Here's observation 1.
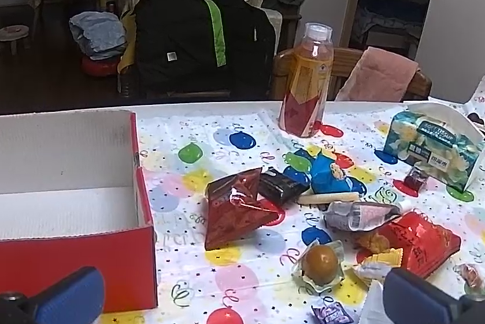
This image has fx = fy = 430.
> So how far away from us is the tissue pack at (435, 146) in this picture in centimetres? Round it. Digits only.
65
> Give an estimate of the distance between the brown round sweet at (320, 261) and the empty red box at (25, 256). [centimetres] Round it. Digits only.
29
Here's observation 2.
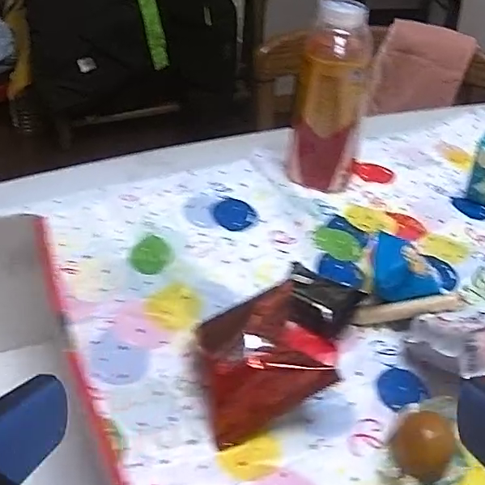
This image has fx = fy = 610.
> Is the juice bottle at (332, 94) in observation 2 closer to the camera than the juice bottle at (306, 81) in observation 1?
Yep
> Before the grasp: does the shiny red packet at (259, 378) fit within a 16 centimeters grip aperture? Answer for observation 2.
Yep
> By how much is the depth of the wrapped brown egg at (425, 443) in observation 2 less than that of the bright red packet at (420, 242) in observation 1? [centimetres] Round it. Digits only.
11
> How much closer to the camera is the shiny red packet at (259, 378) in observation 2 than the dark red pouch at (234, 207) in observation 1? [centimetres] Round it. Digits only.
12
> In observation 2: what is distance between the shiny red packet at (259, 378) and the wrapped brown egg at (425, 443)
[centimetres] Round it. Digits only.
11
